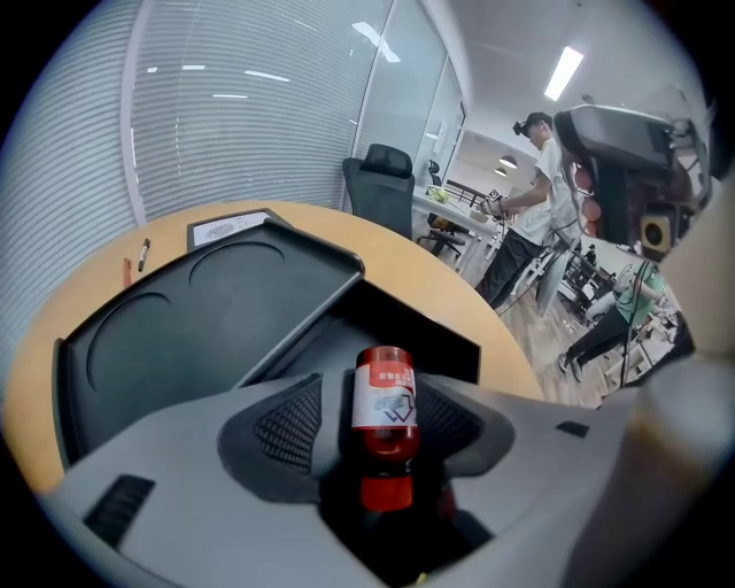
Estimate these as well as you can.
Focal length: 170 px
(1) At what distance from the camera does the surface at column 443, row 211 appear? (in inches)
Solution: Around 41.3 inches.
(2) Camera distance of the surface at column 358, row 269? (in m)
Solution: Around 0.153 metres.
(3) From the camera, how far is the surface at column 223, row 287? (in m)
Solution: Around 0.108 metres.
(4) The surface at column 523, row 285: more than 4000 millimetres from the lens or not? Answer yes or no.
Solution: No.
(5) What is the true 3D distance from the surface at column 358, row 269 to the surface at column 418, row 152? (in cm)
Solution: Around 211.7 centimetres.
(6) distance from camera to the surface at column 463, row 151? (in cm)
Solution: Around 318.8 centimetres.
